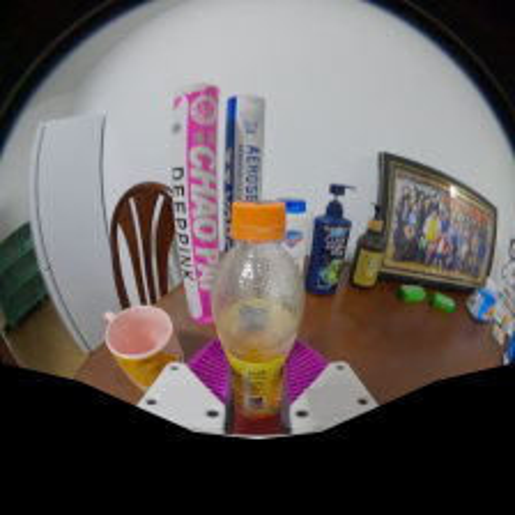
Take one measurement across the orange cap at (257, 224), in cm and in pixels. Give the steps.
Real span ≈ 1.6 cm
Endpoints: (257, 203), (257, 240)
Span in the image = 240 − 203 = 37 px
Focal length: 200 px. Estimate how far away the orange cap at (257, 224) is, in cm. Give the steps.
Depth = focal length × real span ÷ span in the image = 200 × 1.6 ÷ 37 = 8.6 cm
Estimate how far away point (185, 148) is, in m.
0.22
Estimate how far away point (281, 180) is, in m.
0.58
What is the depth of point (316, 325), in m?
0.35
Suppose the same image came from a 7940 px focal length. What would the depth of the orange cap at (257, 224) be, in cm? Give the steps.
Depth = focal length × real span ÷ span in the image = 7940 × 1.6 ÷ 37 = 343.4 cm
